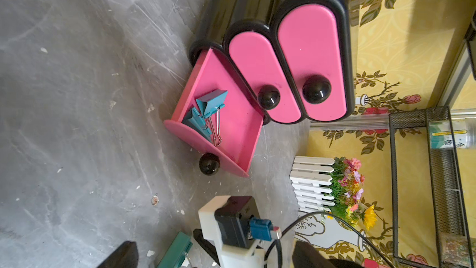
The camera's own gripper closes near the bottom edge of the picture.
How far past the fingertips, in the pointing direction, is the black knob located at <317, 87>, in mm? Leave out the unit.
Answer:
154
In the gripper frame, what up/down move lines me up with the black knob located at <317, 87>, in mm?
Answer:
49 up
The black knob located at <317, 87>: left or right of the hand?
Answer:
right
